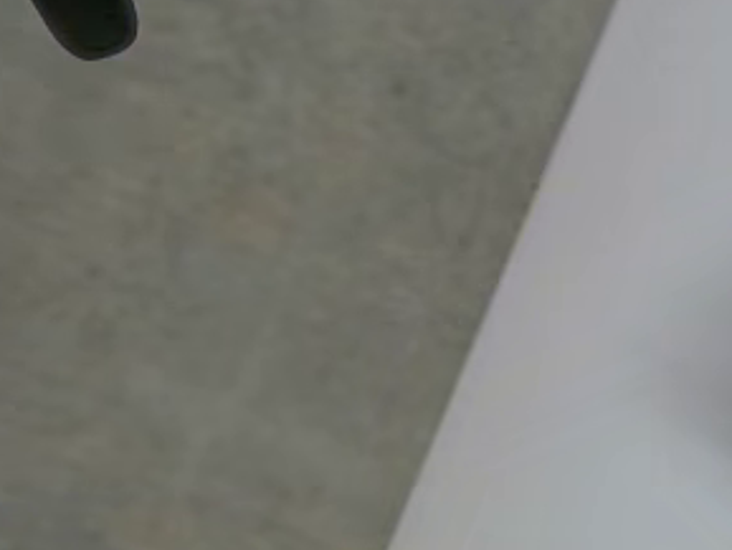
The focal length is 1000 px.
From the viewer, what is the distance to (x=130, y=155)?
56.2cm

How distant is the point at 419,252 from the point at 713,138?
8.21 inches

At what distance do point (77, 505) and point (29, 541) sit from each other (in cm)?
3.3

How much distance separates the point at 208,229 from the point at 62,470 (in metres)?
0.16

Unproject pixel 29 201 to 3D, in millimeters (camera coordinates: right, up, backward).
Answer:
(-178, 39, -559)

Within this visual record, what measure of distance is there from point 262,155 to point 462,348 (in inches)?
6.46

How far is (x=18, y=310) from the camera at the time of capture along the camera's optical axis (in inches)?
22.35

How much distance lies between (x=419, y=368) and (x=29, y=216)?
23.4cm

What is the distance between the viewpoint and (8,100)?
0.55m

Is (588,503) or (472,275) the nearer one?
(588,503)

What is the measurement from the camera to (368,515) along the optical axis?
613 millimetres

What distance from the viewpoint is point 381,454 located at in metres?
0.61

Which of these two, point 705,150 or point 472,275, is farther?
point 472,275

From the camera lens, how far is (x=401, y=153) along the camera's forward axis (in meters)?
0.58

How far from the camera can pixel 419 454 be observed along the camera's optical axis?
60.9 cm

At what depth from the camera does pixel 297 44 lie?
56.5 centimetres

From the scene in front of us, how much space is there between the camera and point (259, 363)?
1.936 ft

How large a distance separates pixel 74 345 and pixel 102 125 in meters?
0.12

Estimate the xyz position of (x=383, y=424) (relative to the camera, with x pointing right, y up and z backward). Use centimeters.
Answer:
(1.2, -9.1, -60.6)

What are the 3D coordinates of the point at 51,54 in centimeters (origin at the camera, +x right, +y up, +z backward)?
(-16.3, 11.6, -54.9)
